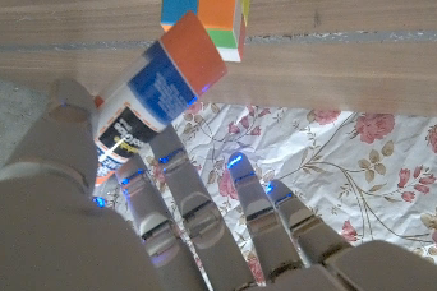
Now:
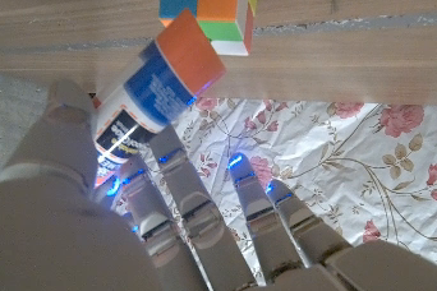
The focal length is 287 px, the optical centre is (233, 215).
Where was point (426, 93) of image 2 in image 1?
[396, 103]
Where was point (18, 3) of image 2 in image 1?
[8, 1]
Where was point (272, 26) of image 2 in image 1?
[260, 35]
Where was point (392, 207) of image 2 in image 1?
[367, 208]
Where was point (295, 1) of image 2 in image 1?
[282, 14]
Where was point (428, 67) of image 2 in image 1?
[398, 79]
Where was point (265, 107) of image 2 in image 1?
[248, 113]
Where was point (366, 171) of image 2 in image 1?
[343, 174]
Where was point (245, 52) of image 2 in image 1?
[238, 58]
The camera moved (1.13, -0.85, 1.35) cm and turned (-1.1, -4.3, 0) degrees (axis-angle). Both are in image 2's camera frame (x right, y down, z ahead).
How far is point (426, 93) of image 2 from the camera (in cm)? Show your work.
Match in image 1: (396, 103)
Lens distortion: small, but non-square pixels can throw off triangulation
Depth ≈ 38.8 cm
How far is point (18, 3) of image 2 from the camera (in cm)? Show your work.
Match in image 1: (8, 1)
Lens distortion: small, but non-square pixels can throw off triangulation
Depth ≈ 29.5 cm
